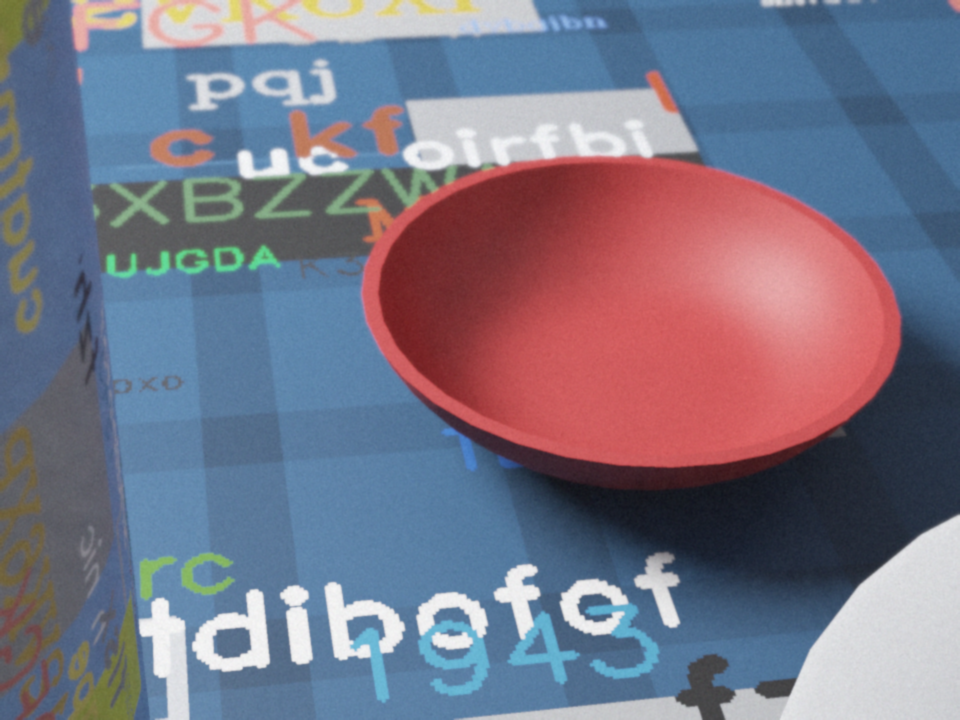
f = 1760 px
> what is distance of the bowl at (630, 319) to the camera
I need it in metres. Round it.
0.36 m
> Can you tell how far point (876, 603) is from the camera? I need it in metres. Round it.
0.28 m
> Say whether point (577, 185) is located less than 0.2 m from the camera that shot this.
no
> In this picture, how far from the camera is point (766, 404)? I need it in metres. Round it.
0.34 m
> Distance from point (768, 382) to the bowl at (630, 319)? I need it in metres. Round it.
0.03 m
